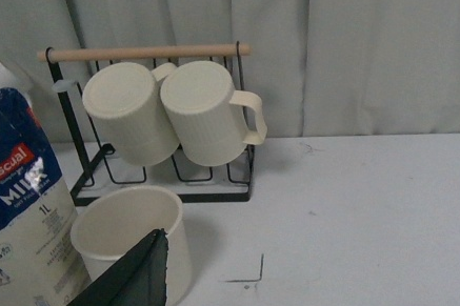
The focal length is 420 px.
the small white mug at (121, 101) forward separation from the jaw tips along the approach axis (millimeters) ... 305
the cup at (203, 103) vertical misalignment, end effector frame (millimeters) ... down by 111
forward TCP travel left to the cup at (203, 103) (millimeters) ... 304
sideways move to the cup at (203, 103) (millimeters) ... left by 92
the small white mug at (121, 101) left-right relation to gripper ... left
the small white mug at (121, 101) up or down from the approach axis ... down
